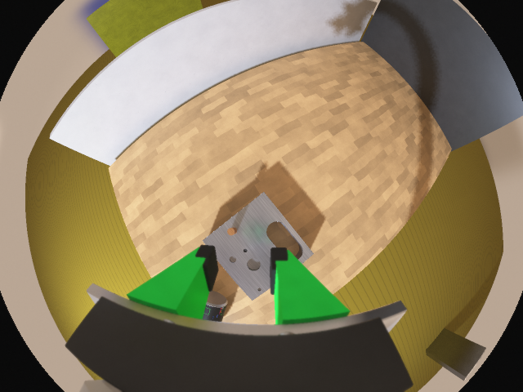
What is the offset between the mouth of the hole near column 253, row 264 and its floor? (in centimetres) 0.9
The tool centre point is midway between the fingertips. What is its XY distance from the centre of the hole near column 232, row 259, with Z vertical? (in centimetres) 8.5
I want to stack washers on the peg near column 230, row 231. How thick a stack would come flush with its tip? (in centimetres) 3.3
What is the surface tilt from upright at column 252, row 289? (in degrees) 90
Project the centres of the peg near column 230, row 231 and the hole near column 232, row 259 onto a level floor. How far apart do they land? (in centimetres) 6.4
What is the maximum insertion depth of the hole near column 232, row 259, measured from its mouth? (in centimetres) 0.5
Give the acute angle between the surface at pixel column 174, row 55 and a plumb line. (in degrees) 0
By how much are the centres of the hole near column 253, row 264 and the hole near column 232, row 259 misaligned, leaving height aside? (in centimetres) 4.7
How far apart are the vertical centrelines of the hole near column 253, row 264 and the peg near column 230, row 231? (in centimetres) 8.6
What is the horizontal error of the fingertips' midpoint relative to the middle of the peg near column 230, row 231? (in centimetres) 5.2
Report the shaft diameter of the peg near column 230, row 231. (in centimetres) 1.5
